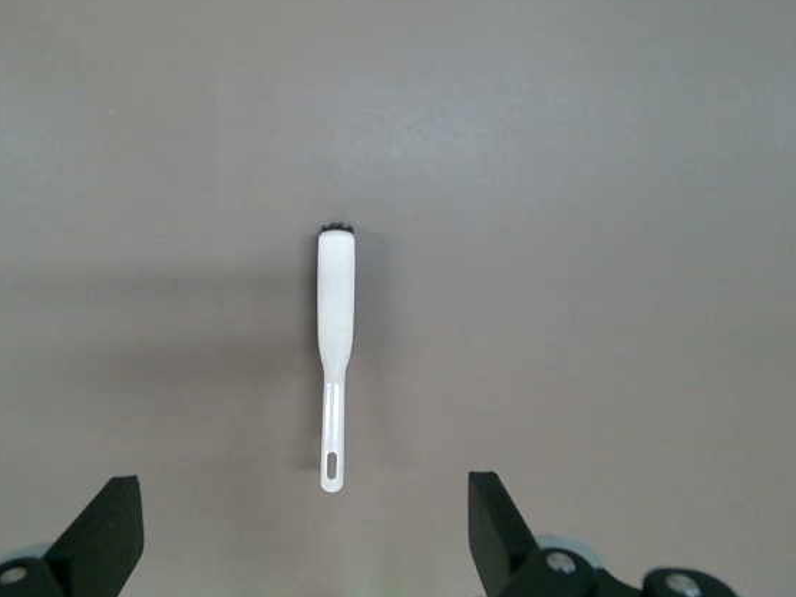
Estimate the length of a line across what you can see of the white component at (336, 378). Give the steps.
Actual span ≈ 29.3 cm
Edges: (336, 230), (336, 491)
Apparent span = 491 - 230 = 261 px
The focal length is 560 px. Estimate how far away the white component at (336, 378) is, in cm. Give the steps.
Depth = focal length * actual span / apparent span = 560 * 29.3 / 261 = 62.9 cm
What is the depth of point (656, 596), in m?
0.09
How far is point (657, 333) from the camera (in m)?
0.64
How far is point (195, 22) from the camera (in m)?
0.59
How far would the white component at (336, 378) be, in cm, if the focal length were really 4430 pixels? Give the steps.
Depth = focal length * actual span / apparent span = 4430 * 29.3 / 261 = 497.3 cm
